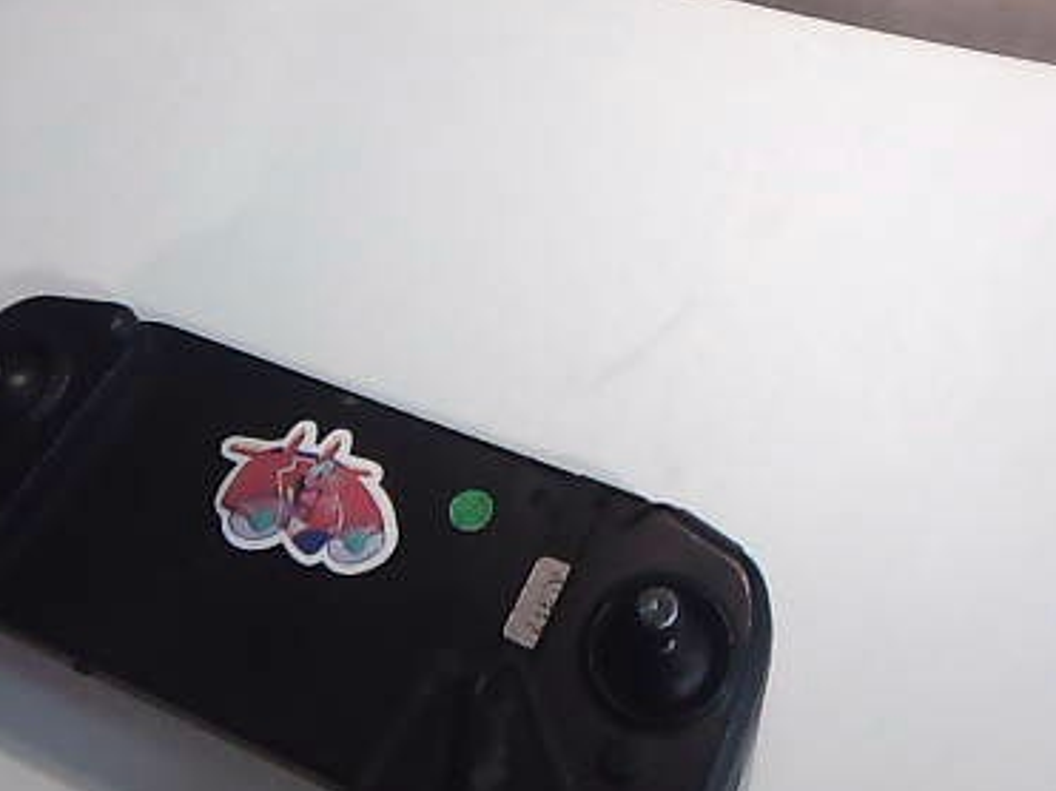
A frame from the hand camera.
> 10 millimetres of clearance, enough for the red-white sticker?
No.
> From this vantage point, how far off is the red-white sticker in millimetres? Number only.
300
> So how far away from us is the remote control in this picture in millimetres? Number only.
286
